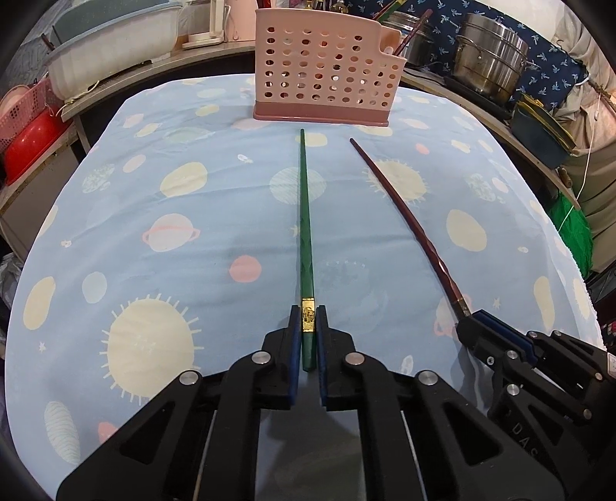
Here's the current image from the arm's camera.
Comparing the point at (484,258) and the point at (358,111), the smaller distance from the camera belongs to the point at (484,258).
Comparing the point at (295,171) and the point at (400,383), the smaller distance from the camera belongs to the point at (400,383).
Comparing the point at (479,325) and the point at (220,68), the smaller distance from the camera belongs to the point at (479,325).
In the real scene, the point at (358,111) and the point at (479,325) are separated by 27.4 cm, point to point.
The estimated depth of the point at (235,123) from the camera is 24.7 cm.
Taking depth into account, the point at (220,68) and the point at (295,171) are 60.1 cm apart.
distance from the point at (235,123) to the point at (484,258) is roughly 30.0 cm
